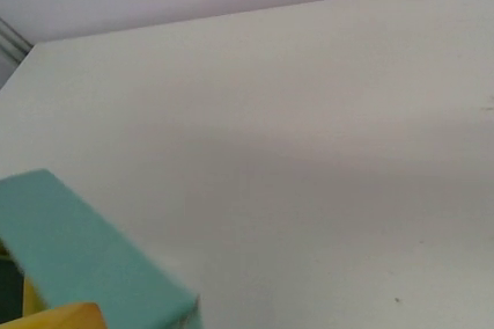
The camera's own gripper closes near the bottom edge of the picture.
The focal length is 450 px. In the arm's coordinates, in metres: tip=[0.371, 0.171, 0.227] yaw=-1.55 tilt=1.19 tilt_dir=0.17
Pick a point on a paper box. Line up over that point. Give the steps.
Paper box: pixel (94, 270)
Going straight down, the gripper lands: below the picture
Gap right in the picture ≈ -0.093 m
Gap up in the picture ≈ 0.034 m
Picture right, in the arm's axes = (cos(yaw), sin(yaw)) = (cos(-1.55), sin(-1.55)) = (0.021, -1.000)
Picture up, in the arm's axes = (-sin(yaw), cos(yaw)) = (1.000, 0.021)
Move = gap right × picture right + gap up × picture up = -0.093 × (0.021, -1.000) + 0.034 × (1.000, 0.021) = (0.032, 0.094) m
New position = tip + move = (0.371, 0.171) + (0.032, 0.094) = (0.403, 0.265) m
Distance to move = √(0.032² + 0.094²) = 0.099 m
Lined up already (within 0.02 m)? 0.099 ≥ 0.02, so no
